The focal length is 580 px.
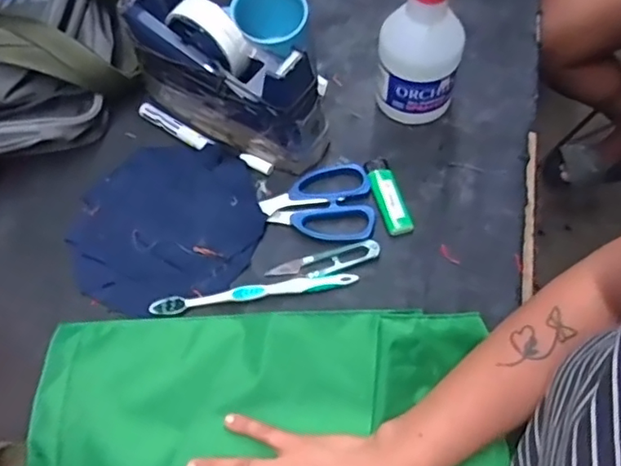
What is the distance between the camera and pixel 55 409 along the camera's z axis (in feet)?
1.501

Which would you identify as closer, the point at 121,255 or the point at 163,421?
the point at 163,421

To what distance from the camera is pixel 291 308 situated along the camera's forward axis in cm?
50.2

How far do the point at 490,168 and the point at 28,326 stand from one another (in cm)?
45.4

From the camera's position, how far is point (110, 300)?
521 mm

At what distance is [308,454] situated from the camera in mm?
432

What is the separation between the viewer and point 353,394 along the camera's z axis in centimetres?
46.4

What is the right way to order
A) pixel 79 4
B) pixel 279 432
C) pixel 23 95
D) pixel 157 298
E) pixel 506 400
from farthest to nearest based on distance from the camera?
1. pixel 79 4
2. pixel 23 95
3. pixel 157 298
4. pixel 279 432
5. pixel 506 400

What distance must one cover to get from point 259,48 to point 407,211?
204 mm

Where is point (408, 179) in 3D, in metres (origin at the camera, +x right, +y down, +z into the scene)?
(0.096, -0.052, 0.567)

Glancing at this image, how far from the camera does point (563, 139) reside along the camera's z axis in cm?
132.1

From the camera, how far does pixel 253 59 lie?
20.64 inches

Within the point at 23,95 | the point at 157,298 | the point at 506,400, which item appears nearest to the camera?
the point at 506,400

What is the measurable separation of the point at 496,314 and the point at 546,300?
0.331ft

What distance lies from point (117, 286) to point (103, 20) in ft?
1.007

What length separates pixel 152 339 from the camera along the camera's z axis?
1.594 feet

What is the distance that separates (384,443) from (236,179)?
0.278 metres

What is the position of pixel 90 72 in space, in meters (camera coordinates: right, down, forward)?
(-0.211, -0.155, 0.568)

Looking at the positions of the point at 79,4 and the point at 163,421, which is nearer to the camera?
the point at 163,421

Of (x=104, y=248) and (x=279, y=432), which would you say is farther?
(x=104, y=248)

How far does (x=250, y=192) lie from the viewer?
0.559 meters

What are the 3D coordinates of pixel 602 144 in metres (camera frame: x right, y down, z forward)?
(0.642, -0.194, 1.269)

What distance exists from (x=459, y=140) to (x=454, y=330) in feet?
0.732
